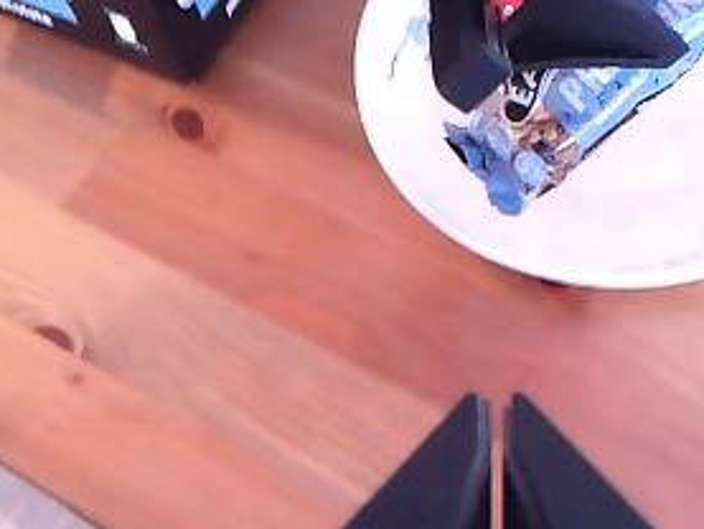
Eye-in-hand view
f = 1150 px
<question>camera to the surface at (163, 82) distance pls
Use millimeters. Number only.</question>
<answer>478</answer>
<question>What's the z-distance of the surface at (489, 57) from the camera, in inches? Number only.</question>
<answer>10.4</answer>
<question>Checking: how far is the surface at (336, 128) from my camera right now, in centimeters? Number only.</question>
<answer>45.4</answer>
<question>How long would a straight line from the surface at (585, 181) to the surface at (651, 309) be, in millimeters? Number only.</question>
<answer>53</answer>
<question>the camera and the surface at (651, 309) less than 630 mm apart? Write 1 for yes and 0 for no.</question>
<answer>1</answer>
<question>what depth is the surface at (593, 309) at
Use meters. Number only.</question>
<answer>0.402</answer>
